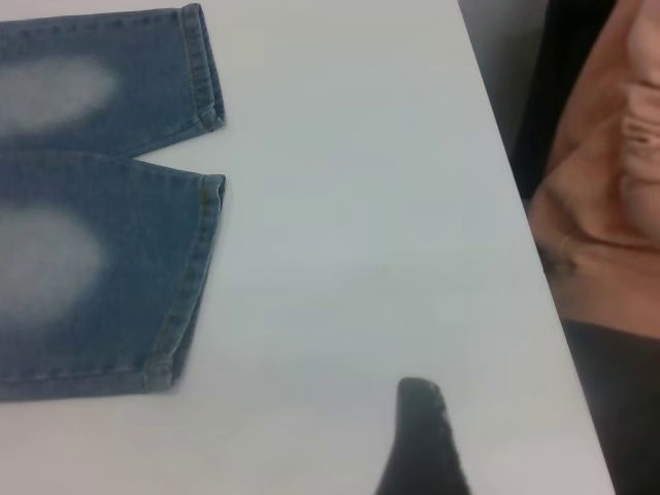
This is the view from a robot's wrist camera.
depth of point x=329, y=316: 459 millimeters.
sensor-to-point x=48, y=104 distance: 600 millimeters.
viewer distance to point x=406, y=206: 511 millimeters.
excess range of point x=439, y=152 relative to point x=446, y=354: 104 millimeters.
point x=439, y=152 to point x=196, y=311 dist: 247 millimeters.
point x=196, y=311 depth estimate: 465 millimeters.
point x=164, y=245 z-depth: 498 millimeters.
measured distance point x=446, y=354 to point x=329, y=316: 87 millimeters.
